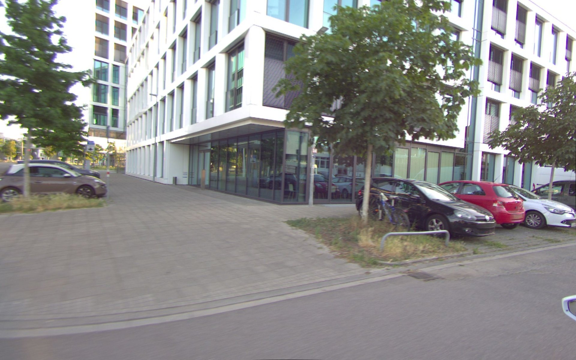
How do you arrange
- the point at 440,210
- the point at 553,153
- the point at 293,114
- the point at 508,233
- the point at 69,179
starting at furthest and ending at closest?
the point at 69,179, the point at 553,153, the point at 508,233, the point at 440,210, the point at 293,114

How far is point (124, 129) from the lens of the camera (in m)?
49.6

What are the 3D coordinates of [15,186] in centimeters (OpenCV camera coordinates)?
(-1045, 15, 1124)

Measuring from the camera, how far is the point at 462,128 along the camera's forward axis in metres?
18.2

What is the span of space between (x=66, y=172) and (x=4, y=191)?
1.95 m

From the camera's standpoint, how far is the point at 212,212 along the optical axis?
937 cm

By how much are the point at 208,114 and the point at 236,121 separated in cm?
461

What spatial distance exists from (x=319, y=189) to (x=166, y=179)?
1285cm

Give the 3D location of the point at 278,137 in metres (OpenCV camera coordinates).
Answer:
(-1.15, -4.38, 30.03)

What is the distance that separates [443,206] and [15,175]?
14861mm

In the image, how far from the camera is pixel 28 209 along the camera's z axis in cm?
897

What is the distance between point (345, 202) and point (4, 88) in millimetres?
12496

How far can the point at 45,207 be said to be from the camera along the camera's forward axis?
30.6 ft

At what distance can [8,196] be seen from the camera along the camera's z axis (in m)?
11.0

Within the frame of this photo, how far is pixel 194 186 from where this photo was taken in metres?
19.5

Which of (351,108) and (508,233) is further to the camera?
(508,233)

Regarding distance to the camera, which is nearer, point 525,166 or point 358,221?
point 358,221

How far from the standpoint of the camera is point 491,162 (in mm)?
20829

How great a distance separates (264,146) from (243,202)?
57.9ft

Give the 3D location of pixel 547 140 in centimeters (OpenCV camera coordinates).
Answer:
(1025, -158, 1179)

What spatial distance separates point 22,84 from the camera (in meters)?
9.53

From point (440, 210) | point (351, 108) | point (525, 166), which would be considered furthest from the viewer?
point (525, 166)
